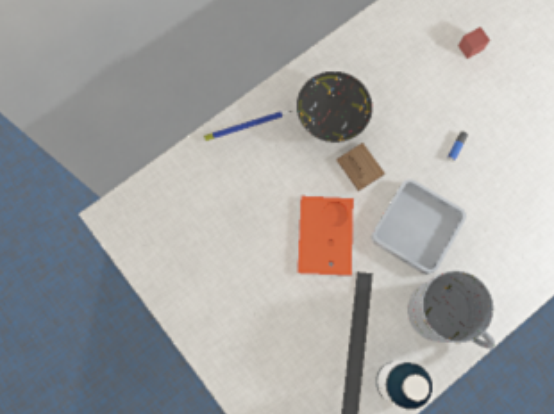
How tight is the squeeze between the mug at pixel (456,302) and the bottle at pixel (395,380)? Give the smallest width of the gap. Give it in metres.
0.045
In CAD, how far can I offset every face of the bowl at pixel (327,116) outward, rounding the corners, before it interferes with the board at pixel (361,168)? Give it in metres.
0.021
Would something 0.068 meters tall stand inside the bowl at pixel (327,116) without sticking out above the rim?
no
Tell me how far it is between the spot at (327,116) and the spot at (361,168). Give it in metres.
0.102
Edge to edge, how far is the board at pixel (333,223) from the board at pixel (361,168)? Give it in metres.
0.016
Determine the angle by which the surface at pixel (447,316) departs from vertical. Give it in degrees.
90
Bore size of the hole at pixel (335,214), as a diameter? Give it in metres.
0.041
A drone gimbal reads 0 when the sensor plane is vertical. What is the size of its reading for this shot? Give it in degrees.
76
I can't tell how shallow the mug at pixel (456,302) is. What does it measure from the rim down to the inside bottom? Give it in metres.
0.097
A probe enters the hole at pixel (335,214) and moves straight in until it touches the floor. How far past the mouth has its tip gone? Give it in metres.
0.008
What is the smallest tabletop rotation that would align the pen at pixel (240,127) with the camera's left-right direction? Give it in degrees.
19
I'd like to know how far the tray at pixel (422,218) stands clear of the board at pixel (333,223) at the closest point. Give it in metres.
0.030
